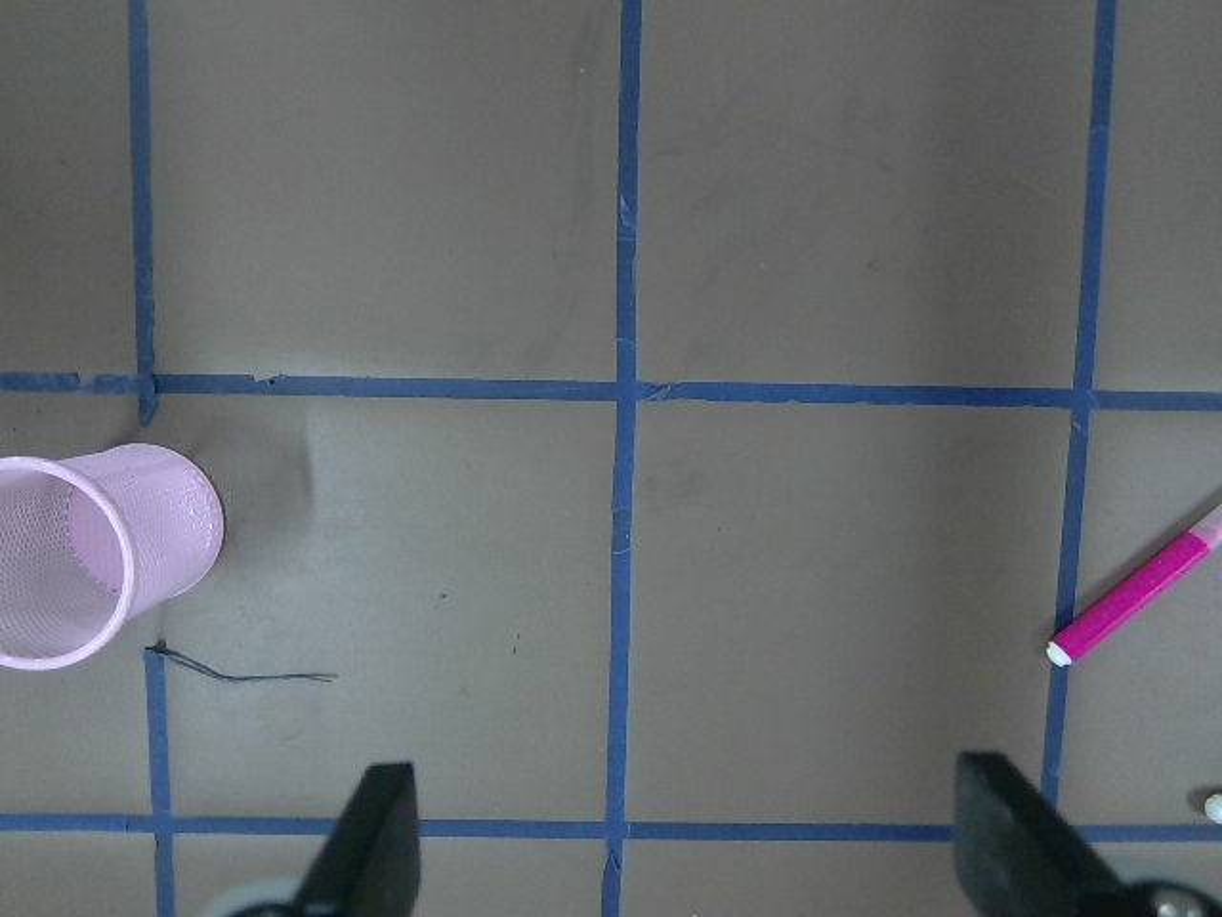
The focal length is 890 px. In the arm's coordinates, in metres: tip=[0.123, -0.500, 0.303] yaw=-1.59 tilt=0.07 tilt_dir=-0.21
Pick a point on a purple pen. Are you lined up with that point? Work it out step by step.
Purple pen: at (1083, 639)
Where the gripper would land: (632, 542)
Offset right in the picture ≈ 0.235 m
Offset up in the picture ≈ -0.055 m
Picture right, in the arm's axes = (cos(yaw), sin(yaw)) = (cos(-1.59), sin(-1.59)) = (-0.019, -1.000)
Picture up, in the arm's axes = (-sin(yaw), cos(yaw)) = (1.000, -0.019)
Move = offset right · picture right + offset up · picture up = 0.235 · (-0.019, -1.000) + (-0.055) · (1.000, -0.019) = (-0.059, -0.234) m
New position = tip + move = (0.123, -0.500) + (-0.059, -0.234) = (0.064, -0.734) m
Distance to move = √((-0.059)² + (-0.234)²) = 0.241 m
Lined up (within 0.02 m)? 0.241 ≥ 0.02, so no
